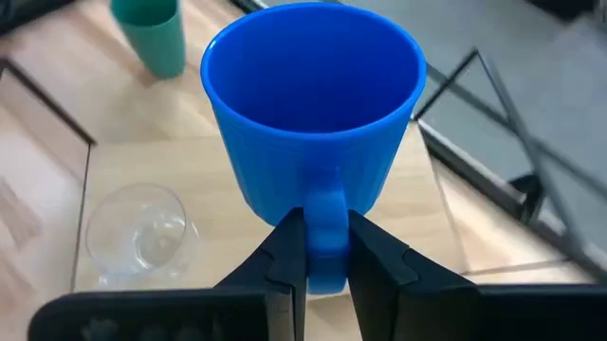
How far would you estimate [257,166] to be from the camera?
0.393ft

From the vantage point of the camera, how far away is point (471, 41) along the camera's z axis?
178.5 centimetres

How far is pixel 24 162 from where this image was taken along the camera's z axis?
1.213ft

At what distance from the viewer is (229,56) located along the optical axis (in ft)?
0.451

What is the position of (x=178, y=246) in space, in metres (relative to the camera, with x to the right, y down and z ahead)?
(-0.127, 0.080, 0.315)

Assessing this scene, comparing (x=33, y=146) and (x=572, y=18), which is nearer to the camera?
(x=33, y=146)

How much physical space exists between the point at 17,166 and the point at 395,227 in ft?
1.491

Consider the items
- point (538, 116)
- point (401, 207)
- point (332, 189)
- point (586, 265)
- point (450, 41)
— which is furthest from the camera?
point (450, 41)

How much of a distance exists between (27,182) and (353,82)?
0.407 metres

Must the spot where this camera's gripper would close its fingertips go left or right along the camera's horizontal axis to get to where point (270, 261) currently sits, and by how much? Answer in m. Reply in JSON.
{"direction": "left", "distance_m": 0.017}

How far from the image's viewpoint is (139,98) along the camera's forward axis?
1.401 feet

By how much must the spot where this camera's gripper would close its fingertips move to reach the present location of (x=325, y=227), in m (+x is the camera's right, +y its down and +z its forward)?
(-0.004, -0.001, -0.018)

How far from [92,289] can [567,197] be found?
6.153 ft

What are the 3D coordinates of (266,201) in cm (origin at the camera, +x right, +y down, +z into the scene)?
(-1.6, 1.4, 13.7)

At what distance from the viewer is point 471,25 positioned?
1843mm

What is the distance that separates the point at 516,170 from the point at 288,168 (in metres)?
0.475

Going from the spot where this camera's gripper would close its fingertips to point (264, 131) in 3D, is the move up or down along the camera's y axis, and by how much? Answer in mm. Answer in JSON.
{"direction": "up", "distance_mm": 31}

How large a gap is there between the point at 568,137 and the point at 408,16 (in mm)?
1081

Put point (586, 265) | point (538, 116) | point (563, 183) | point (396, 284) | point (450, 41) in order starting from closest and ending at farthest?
point (396, 284) → point (586, 265) → point (563, 183) → point (538, 116) → point (450, 41)

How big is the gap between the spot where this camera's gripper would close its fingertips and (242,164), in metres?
0.044

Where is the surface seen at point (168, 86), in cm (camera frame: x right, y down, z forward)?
(-19.2, -11.8, 44.1)

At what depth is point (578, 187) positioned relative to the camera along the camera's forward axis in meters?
1.486

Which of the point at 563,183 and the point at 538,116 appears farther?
the point at 538,116

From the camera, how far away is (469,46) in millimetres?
1762

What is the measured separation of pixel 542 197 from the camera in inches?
16.60

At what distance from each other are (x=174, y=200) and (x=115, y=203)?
59mm
